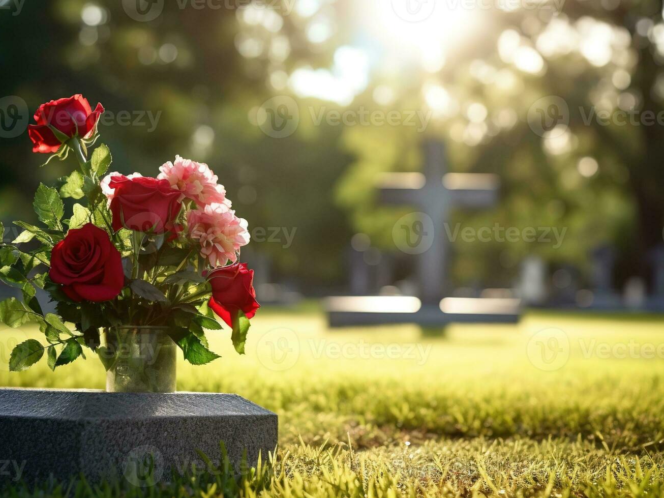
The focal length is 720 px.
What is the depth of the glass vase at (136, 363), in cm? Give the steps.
Edges: (107, 350), (176, 350)
Physical size ≈ 29.1 cm
Size in pixels = 176 − 107 = 69 px
Distance = focal length × physical size / size in pixels = 720 × 29.1 / 69 = 303.7 cm
